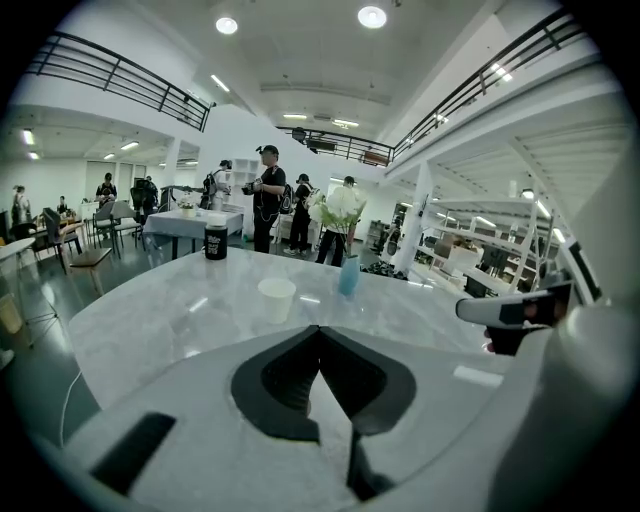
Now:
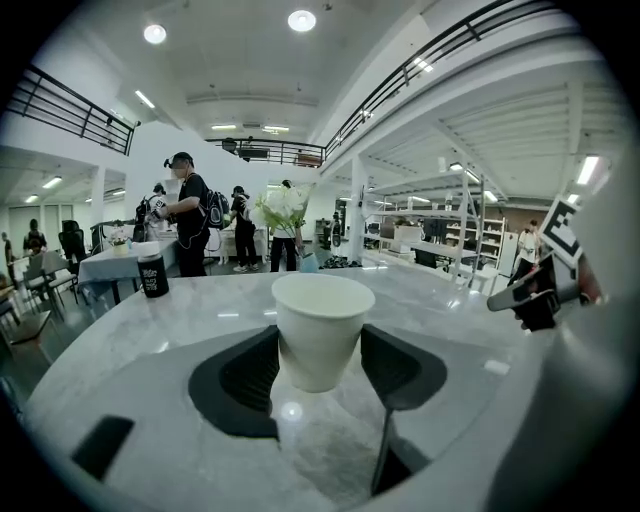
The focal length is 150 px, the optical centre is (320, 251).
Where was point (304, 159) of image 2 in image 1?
[370, 157]
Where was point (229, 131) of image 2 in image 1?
[300, 121]
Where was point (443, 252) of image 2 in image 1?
[494, 287]
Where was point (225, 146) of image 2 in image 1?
[295, 135]
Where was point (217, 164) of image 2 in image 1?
[286, 151]
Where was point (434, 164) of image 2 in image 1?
[505, 186]
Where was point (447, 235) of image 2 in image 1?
[505, 269]
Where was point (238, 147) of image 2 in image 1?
[307, 137]
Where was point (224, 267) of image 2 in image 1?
[276, 246]
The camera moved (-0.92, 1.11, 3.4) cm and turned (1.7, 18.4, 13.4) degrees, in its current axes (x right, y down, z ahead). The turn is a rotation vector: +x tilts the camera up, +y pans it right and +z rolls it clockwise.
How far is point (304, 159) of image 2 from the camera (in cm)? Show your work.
Same point in image 1: (370, 157)
Lens distortion: too large to triangulate
Depth ~ 473.6 cm
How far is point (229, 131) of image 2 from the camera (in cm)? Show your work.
Same point in image 1: (300, 121)
Lens distortion: too large to triangulate
Depth ~ 397.1 cm
